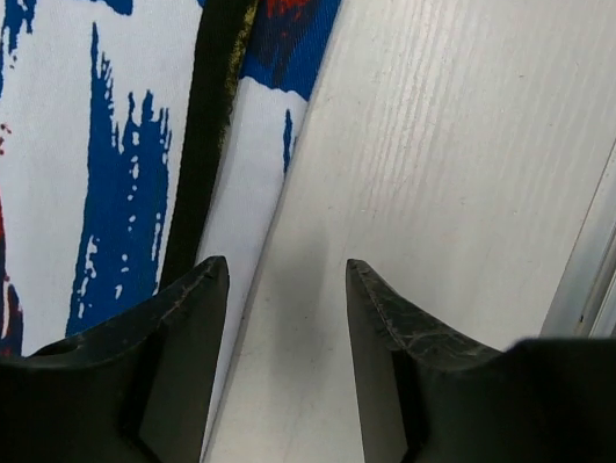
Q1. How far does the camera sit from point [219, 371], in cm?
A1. 19.7 cm

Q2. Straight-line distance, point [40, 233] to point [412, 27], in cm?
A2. 16.3 cm

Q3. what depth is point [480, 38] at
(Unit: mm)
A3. 169 mm

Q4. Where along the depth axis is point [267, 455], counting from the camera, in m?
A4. 0.209 m

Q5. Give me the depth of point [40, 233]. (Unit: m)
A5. 0.175 m

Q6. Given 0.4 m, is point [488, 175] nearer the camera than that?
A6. yes

